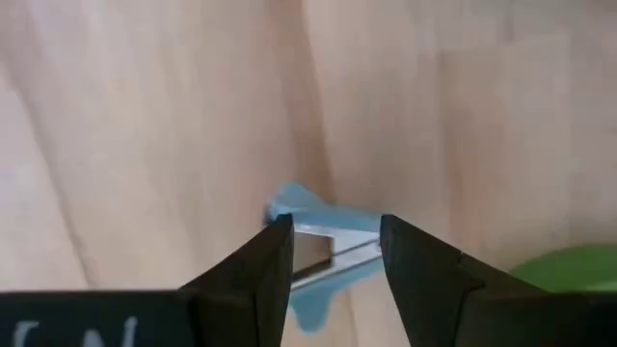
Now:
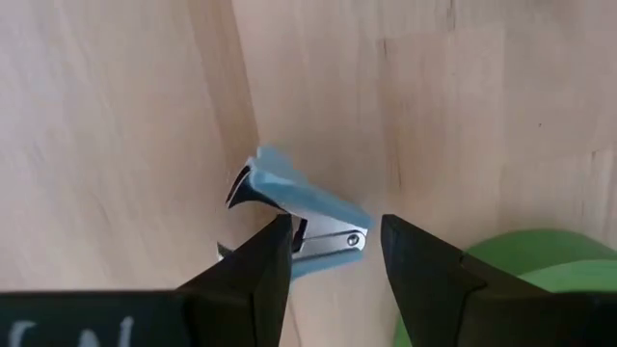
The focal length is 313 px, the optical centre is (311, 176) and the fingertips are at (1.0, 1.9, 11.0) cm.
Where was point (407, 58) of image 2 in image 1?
[464, 70]
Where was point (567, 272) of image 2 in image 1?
out of view
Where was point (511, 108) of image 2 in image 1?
[577, 115]
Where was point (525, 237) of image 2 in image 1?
[602, 249]
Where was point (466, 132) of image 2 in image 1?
[527, 141]
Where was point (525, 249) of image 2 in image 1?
[601, 260]
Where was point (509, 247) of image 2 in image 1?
[581, 259]
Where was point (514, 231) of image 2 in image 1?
[589, 244]
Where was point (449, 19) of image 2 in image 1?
[509, 28]
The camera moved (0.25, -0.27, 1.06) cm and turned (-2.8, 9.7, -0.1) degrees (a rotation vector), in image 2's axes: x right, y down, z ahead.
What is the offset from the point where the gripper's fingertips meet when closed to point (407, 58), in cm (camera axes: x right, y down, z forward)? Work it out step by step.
Same point in image 1: (464, 70)
Lens distortion: small
Corrected for the turn = (464, 70) rotated by (2.8, -9.7, 0.1) degrees = (405, 60)
Disparity in x = 405 - 407 = -2 px, too small to triangulate
Depth ≈ 11.0 cm
Right of the camera = (x - centre x) · depth / focal length = (407 - 311) · 11.0 / 313 = 3.4 cm
Down from the camera = (y - centre y) · depth / focal length = (58 - 176) · 11.0 / 313 = -4.1 cm
Offset = (right, down, depth) - fingertips = (3.4, -4.1, 11.0) - (1.0, 1.9, 11.0) = (2.4, -6.0, 0.0) cm
If I closed now, would that point be between the fingertips? no
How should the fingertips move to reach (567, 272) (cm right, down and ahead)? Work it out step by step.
Same point in image 1: out of view, so can't triangulate
Depth ≈ 11.4 cm
Right of the camera ≈ 9.5 cm
Down from the camera ≈ 3.5 cm
Offset = (right, down, depth) - fingertips = (9.5, 3.5, 11.4) - (1.0, 1.9, 11.0) = (8.5, 1.6, 0.4) cm
If I closed now, would that point be between the fingertips? no
